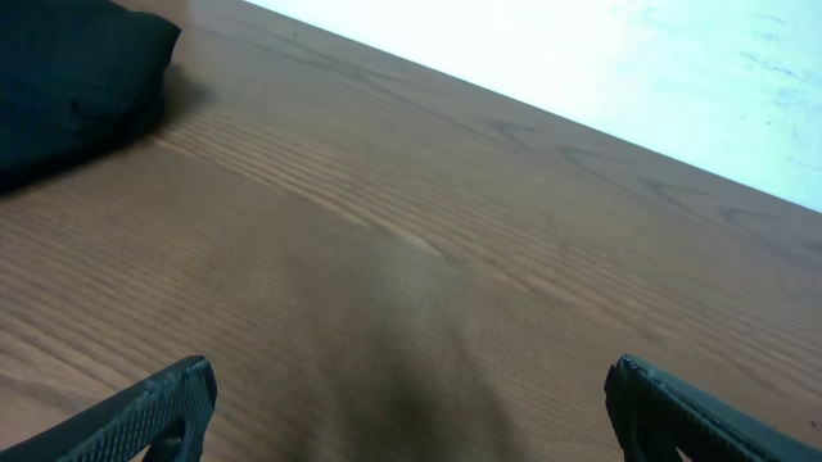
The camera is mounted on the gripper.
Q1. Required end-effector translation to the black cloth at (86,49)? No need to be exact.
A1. The fingertips need to go 9 inches left, 2 inches up and 10 inches forward.

